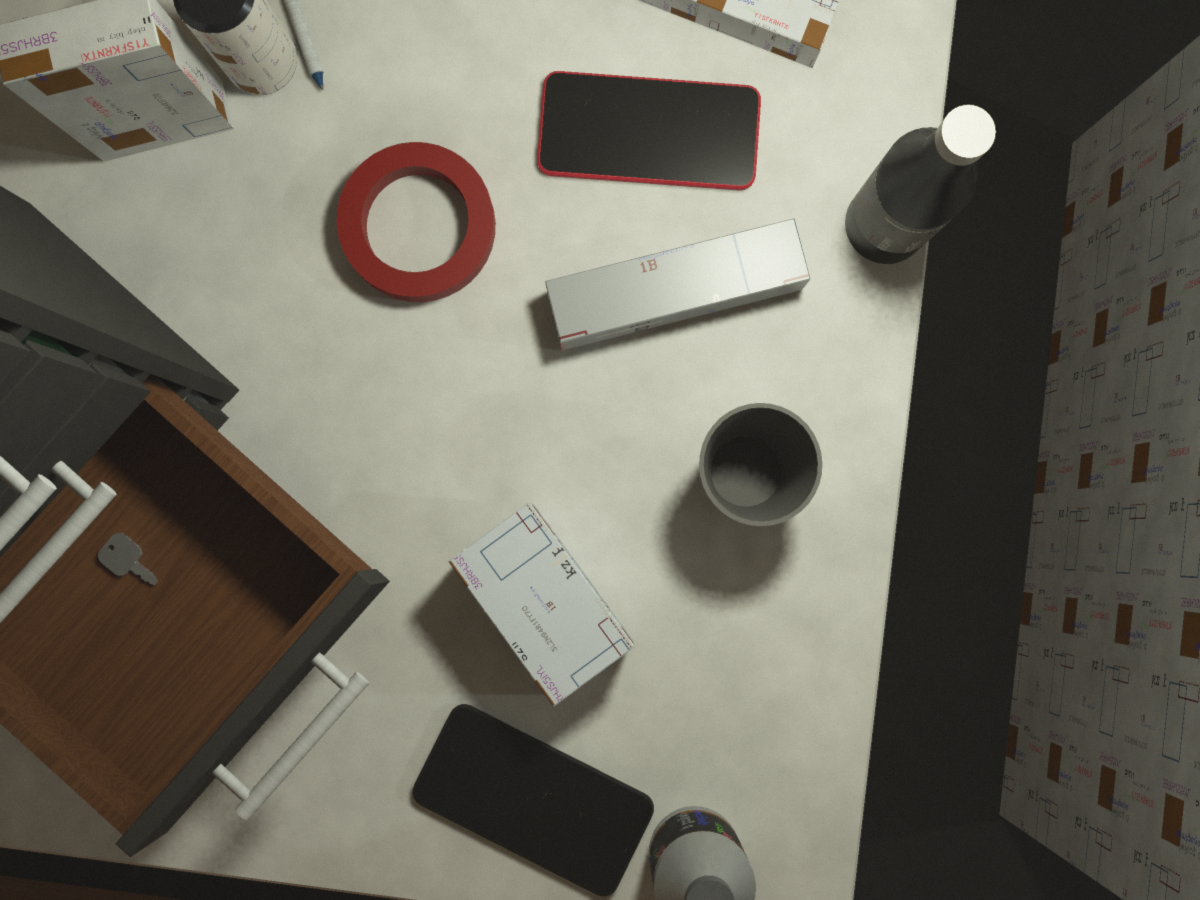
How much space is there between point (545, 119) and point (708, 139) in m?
0.119

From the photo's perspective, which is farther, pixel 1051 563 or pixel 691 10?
pixel 1051 563

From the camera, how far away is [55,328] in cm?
68.9

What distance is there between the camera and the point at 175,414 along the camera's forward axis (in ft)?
2.820

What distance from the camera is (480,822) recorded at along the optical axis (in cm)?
99.4

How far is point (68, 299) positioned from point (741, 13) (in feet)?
1.670

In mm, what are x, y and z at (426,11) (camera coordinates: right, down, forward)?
(-127, -321, 1040)

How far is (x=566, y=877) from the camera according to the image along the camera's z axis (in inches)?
39.04

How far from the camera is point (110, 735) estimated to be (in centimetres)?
90.4

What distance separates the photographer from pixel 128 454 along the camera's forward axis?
3.004ft

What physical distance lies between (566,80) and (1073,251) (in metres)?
0.982

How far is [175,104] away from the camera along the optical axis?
95.9 centimetres

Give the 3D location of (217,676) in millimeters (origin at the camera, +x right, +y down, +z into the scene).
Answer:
(-244, 145, 906)

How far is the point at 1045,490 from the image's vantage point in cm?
177.8

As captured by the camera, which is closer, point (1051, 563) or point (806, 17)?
point (806, 17)

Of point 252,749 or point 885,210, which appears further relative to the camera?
point 252,749

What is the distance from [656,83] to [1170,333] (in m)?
0.688
